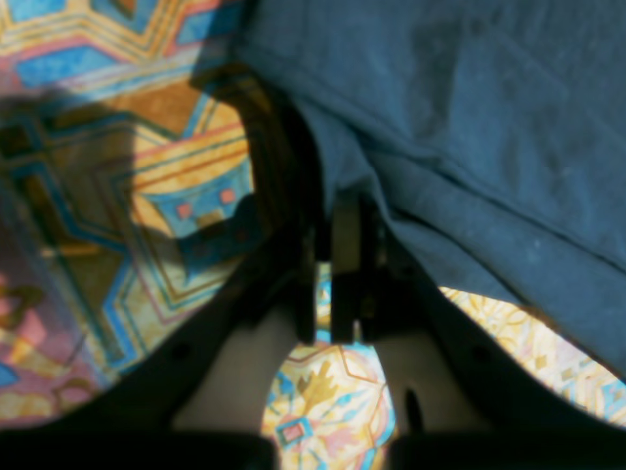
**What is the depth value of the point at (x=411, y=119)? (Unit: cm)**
About 11.4 cm.

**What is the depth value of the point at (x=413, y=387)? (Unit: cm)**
About 7.6 cm.

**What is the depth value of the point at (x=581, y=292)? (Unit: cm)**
About 15.3 cm.

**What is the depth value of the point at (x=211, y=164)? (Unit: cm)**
About 10.9 cm.

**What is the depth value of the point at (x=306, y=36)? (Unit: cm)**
About 10.0 cm.

